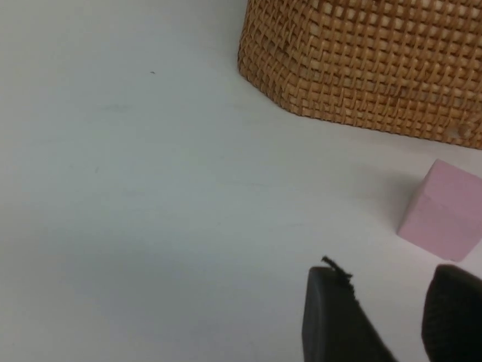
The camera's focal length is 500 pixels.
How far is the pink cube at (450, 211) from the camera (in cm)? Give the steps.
True size: about 4.7 cm
Edges: (432, 252), (469, 173)
Size in the image = sqrt((469 - 432)^2 + (252 - 173)^2) = 87 px
Depth = focal length * true size / size in the image = 500 * 4.7 / 87 = 27.0 cm
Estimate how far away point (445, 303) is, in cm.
10.9
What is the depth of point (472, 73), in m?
0.30
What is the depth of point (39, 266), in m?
0.23
